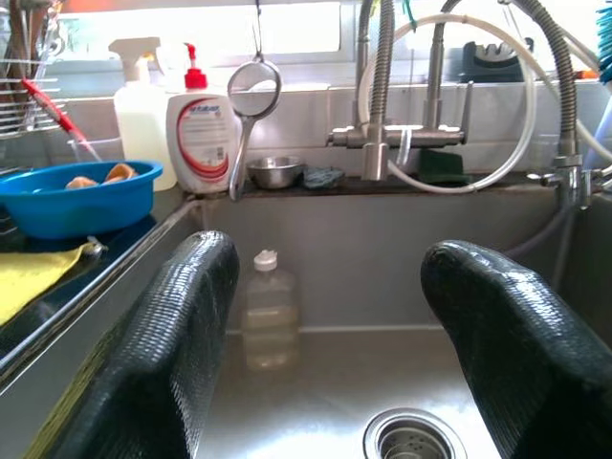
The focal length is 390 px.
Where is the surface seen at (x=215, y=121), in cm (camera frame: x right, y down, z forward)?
(-12.3, -13.6, 49.7)

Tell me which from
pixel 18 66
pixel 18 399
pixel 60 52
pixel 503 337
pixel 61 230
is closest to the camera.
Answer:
pixel 503 337

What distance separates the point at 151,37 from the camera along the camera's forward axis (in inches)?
19.20

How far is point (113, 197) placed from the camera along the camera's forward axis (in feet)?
1.20

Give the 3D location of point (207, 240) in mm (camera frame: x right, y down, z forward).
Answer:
(-24, 3, 89)

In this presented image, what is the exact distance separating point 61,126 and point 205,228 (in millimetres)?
223

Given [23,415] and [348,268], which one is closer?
[23,415]

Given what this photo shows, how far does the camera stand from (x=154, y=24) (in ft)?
1.77

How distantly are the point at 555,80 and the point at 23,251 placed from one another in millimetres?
596

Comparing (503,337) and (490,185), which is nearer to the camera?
(503,337)

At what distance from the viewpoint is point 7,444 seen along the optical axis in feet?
0.64

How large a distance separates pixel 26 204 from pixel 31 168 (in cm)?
24.8

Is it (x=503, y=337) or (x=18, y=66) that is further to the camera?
(x=18, y=66)

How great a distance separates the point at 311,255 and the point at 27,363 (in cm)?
37.8

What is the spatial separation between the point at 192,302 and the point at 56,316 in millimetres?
237

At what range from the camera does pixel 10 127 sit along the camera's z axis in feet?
1.44

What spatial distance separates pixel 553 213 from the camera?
0.52m

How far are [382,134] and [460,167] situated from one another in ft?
0.83

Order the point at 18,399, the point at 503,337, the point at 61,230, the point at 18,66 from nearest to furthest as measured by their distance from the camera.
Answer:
the point at 503,337, the point at 18,399, the point at 61,230, the point at 18,66

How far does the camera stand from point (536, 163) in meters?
0.54

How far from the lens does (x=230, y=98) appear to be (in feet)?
1.70

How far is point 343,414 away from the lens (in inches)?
17.94

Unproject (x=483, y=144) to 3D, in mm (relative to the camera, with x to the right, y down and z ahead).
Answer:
(250, -117, 549)
